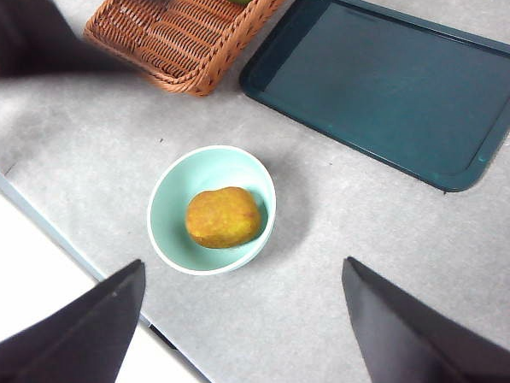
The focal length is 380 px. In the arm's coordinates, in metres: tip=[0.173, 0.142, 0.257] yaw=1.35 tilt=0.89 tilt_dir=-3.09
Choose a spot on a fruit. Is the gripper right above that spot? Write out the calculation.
Fruit: pixel (223, 217)
Spot straight below the gripper: (328, 337)
Offset right in the image ≈ -0.078 m
Offset up in the image ≈ 0.096 m
Image right, in the arm's axes = (cos(yaw), sin(yaw)) = (cos(1.35), sin(1.35)) = (0.219, 0.976)
Image up, in the arm's axes = (-sin(yaw), cos(yaw)) = (-0.976, 0.219)
Move = offset right × image right + offset up × image up = -0.078 × (0.219, 0.976) + 0.096 × (-0.976, 0.219) = (-0.111, -0.055) m
Target = tip + move = (0.173, 0.142) + (-0.111, -0.055) = (0.062, 0.087) m
Distance to move = √((-0.111)² + (-0.055)²) = 0.124 m
Lined up (within 0.02 m)? 0.124 ≥ 0.02, so no
